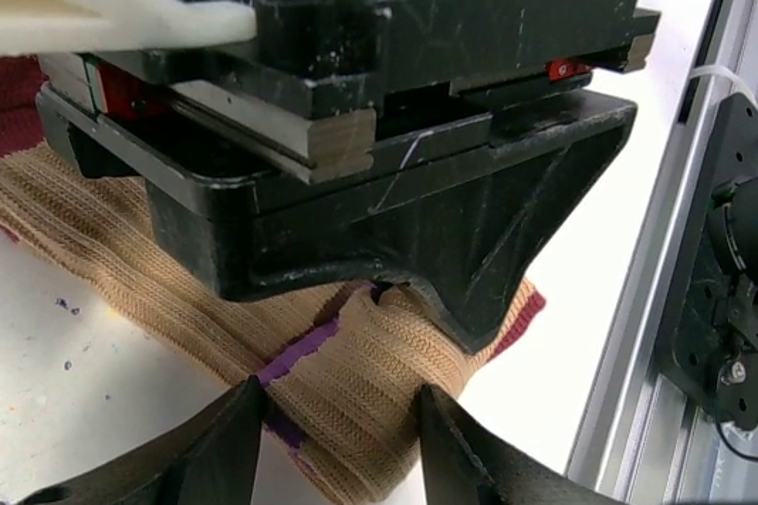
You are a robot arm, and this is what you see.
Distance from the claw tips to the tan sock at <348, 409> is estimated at 0.3 in.
